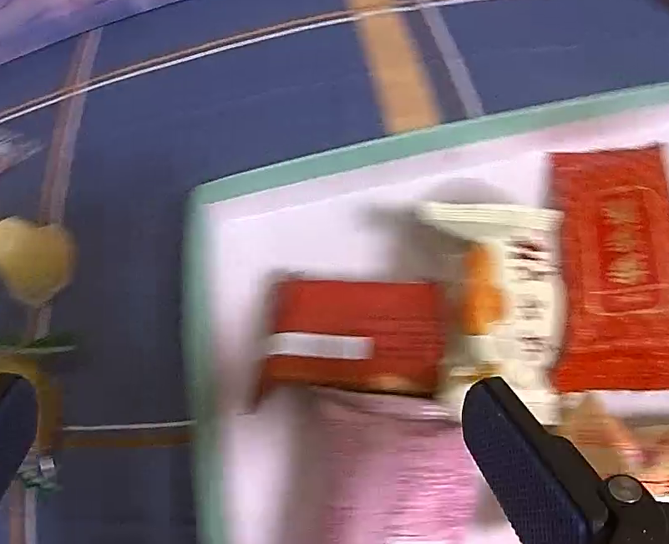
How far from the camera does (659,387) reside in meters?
0.158

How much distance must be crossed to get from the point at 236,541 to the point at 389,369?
90 mm

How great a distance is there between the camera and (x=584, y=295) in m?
0.182

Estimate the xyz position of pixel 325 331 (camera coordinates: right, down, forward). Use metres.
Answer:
(-0.003, 0.021, 0.185)

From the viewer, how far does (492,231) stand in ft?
0.623

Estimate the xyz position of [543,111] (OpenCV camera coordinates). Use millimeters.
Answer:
(97, -69, 211)

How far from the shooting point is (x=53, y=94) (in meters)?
0.305

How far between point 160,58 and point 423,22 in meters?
0.171

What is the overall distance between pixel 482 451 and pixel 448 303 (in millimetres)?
81

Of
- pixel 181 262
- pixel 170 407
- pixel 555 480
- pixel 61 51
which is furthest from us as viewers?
pixel 61 51

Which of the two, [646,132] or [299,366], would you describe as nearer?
[299,366]

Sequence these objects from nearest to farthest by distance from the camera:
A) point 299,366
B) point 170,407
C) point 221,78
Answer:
point 299,366 < point 170,407 < point 221,78

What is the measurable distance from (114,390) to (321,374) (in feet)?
0.336

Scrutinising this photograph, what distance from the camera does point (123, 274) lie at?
23.8cm

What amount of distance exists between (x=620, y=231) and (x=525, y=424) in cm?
13.3

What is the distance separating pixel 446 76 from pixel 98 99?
21.8cm

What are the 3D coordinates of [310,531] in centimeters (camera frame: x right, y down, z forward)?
(-0.6, 9.9, 17.9)

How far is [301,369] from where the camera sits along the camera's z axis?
0.180 m

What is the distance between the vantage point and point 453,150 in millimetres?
223

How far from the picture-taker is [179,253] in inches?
9.41

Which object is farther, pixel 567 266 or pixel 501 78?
pixel 501 78

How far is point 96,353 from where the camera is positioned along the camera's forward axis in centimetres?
22.2

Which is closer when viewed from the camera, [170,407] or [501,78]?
[170,407]
